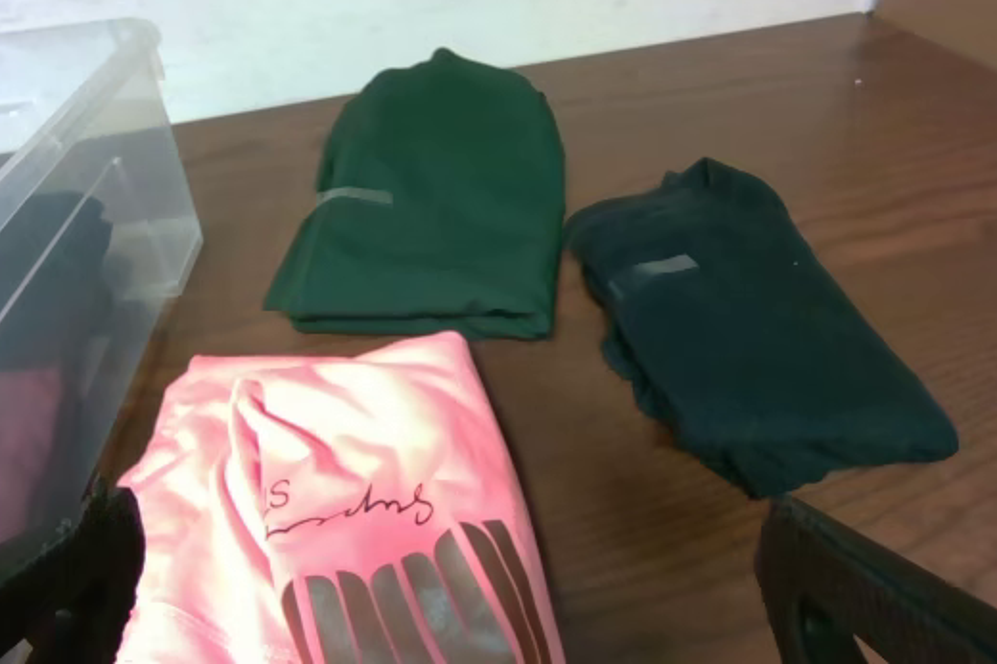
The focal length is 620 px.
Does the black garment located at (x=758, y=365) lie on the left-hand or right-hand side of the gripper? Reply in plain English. I'm going with right.
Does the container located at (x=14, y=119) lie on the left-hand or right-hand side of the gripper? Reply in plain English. I'm going with left.
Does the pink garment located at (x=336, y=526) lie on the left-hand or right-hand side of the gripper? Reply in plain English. I'm going with left.
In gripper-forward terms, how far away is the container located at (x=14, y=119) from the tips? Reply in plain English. Roughly 12.5 in.
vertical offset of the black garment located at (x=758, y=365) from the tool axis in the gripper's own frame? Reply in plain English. It's 1.9 in down.
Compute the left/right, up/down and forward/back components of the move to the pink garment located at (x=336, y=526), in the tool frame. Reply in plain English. The gripper should go 1.5 in left, 3.1 in down and 3.4 in forward.
